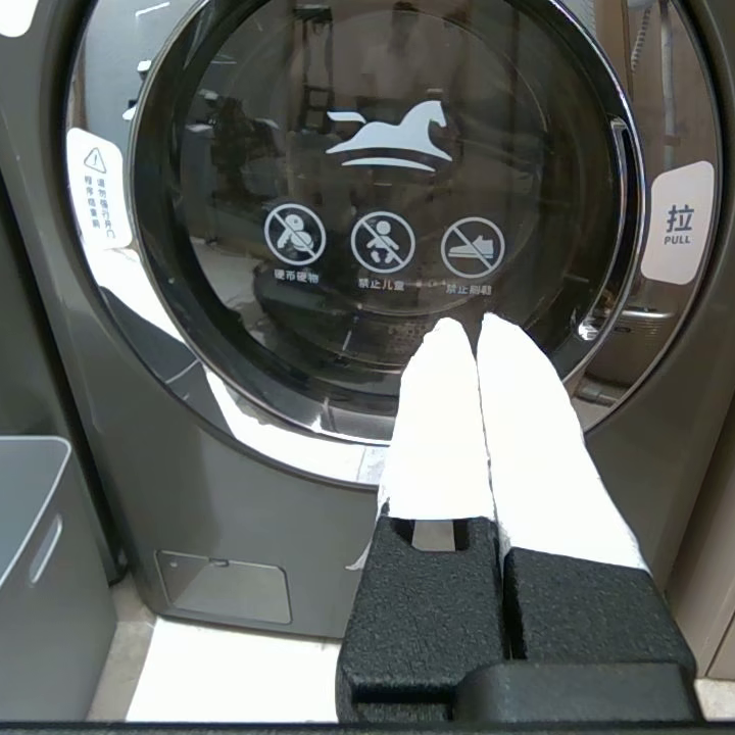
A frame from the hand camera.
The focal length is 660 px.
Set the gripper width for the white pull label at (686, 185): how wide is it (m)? From the image, the width of the white pull label at (686, 185) is estimated at 0.049 m.
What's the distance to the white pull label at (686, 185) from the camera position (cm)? In camera coordinates, the white pull label at (686, 185) has a depth of 50.8 cm.
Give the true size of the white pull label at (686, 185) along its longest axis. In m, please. At full length, the white pull label at (686, 185) measures close to 0.094 m.
